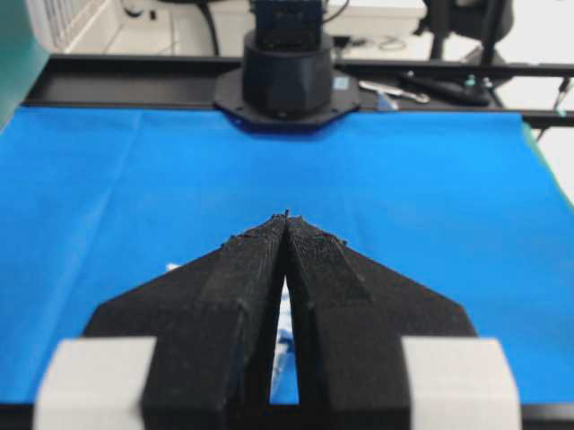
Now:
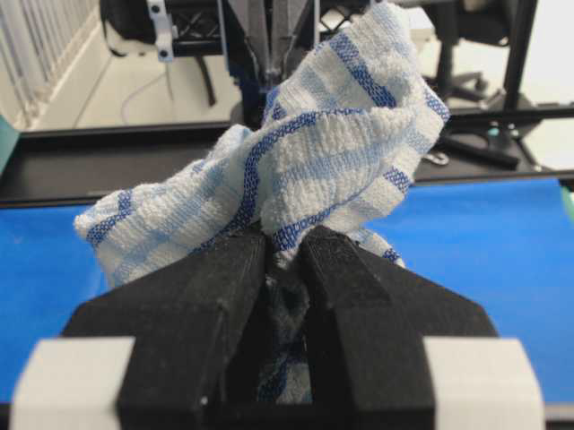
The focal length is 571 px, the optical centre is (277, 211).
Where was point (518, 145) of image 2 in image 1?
[491, 94]
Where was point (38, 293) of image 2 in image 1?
[71, 167]
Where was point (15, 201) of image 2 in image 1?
[49, 103]
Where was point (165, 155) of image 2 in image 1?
[181, 80]
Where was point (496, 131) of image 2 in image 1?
[472, 82]
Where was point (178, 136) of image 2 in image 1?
[193, 67]
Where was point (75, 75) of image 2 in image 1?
[83, 45]
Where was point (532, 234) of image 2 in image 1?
[493, 151]
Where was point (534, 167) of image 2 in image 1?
[502, 108]
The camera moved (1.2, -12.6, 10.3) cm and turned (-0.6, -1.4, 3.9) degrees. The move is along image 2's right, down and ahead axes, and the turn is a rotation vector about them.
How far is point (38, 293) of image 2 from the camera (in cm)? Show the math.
In image 1: (71, 167)
Lens distortion: small
Corrected for the turn = (71, 167) rotated by (0.6, 1.4, -3.9) degrees = (84, 175)
Shift in y = 175 − 293 = -118 px
Pixels from centre = 175 − 211 = -36 px
Depth = (focal length × move down − pixels from centre × move ahead) / shift = (571 × (-12.6) − (-36) × 10.3) / (-118) = (-7194.6 − (-370.8)) / (-118) = -6823.8 / (-118) = 57.8 cm
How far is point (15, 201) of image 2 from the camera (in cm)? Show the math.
In image 1: (49, 103)
Lens distortion: small
Corrected for the turn = (49, 103) rotated by (0.6, 1.4, -3.9) degrees = (58, 113)
Shift in y = 113 − 201 = -88 px
Pixels from centre = 113 − 211 = -98 px
Depth = (focal length × move down − pixels from centre × move ahead) / shift = (571 × (-12.6) − (-98) × 10.3) / (-88) = (-7194.6 − (-1009.4)) / (-88) = -6185.2 / (-88) = 70.3 cm
